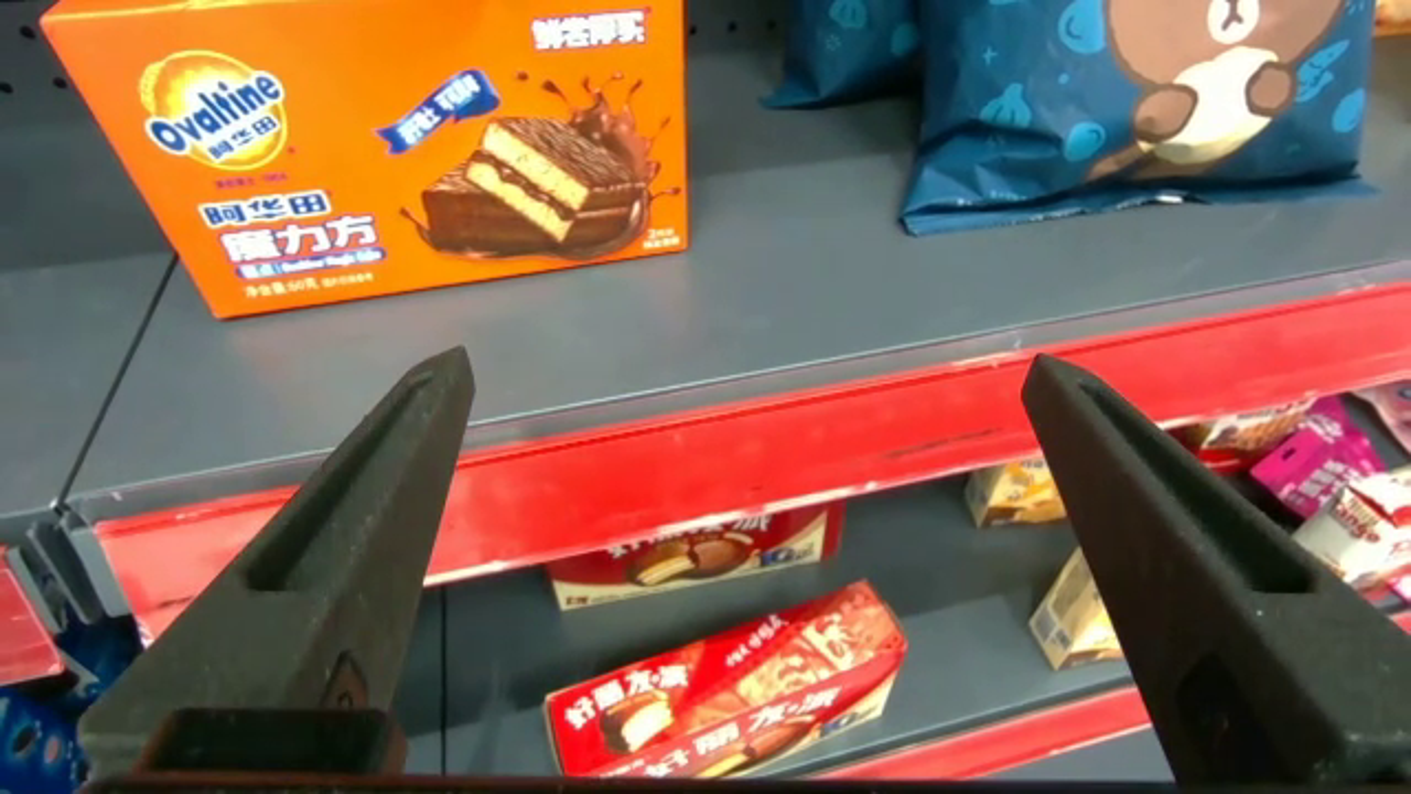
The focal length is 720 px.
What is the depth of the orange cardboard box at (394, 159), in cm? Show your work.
Physical size ≈ 18.3 cm
Edge pixels: (120, 159), (688, 159)
Size in the image = 688 - 120 = 568 px
Depth = focal length × physical size / size in the image = 720 × 18.3 / 568 = 23.2 cm
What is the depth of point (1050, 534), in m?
0.70
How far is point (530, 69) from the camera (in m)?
0.23
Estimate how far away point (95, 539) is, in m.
0.20
